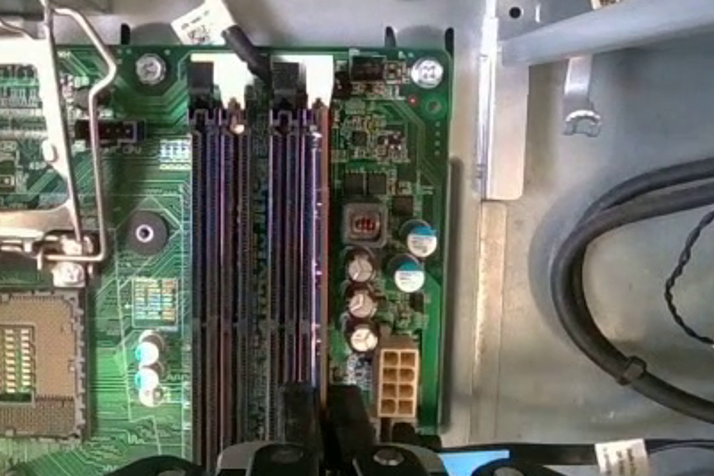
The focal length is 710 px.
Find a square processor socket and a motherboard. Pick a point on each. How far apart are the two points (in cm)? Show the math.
Square processor socket: pixel (9, 348), depth ≈ 19.2 cm
Motherboard: pixel (0, 279), depth ≈ 19.0 cm
Offset across the image ≈ 1.9 cm
Depth offset = 19.2 - 19.0 = 0.2 cm
Straight-line distance = √(offset across the image² + depth offset²) = √(1.9² + 0.2²) = 1.9 cm
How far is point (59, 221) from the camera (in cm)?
18.2
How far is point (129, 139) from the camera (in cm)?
18.0
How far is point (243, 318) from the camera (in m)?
0.18
